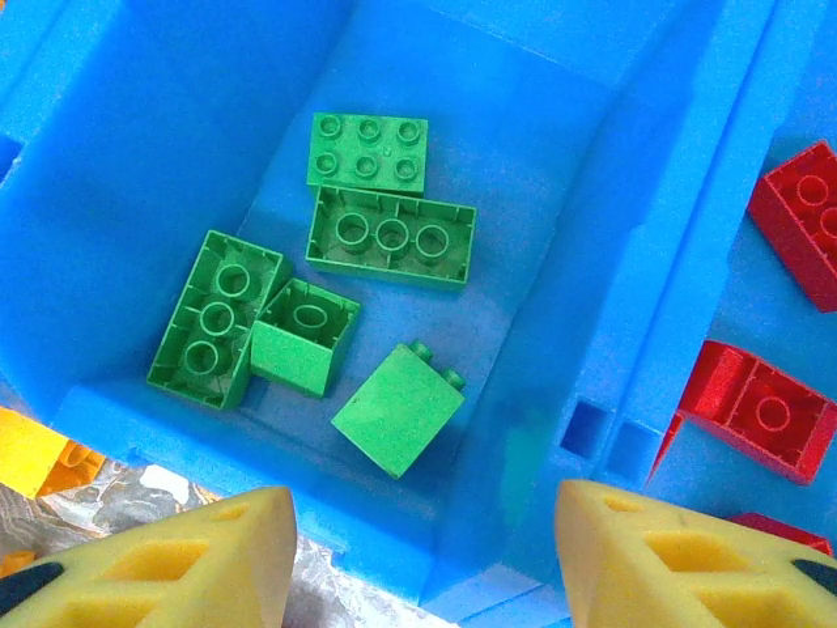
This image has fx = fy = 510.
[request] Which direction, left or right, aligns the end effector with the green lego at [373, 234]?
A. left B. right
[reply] A
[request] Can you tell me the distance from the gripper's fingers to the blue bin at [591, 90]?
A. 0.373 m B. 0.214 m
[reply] B
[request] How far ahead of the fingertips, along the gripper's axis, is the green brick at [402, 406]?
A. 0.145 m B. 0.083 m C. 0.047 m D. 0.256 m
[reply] B
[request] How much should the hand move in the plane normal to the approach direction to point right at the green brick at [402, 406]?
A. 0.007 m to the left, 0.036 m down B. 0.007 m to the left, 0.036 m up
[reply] A
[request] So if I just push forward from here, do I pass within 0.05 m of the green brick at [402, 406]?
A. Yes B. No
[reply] A
